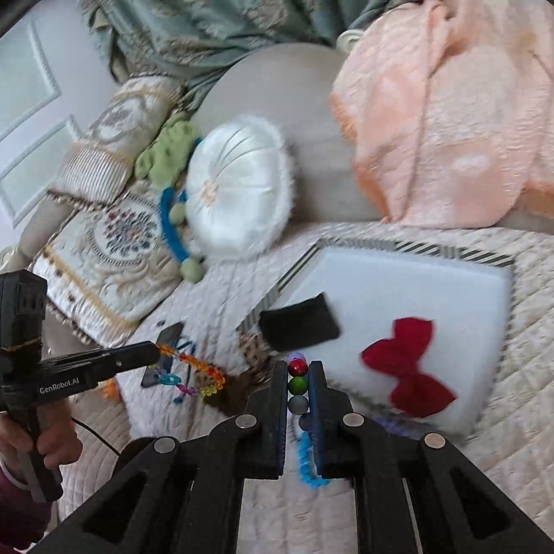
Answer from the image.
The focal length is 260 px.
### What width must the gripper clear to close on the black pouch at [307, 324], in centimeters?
About 5.6 cm

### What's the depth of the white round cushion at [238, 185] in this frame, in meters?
About 0.531 m

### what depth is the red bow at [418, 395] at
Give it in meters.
About 0.210 m

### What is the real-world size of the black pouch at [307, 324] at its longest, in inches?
About 3.7 in

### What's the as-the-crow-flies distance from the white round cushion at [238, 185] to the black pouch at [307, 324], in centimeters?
About 37.6 cm

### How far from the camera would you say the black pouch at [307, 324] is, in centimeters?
About 32.7 cm

